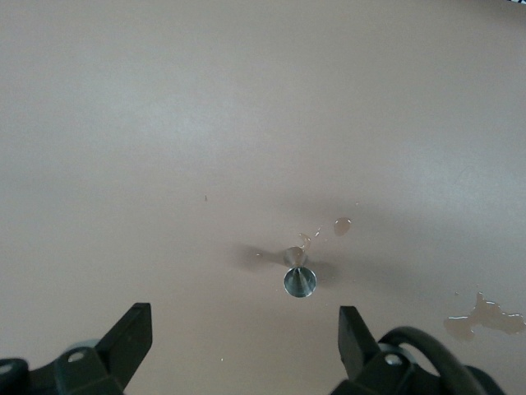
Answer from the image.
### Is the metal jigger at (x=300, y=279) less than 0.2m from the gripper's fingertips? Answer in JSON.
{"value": false}

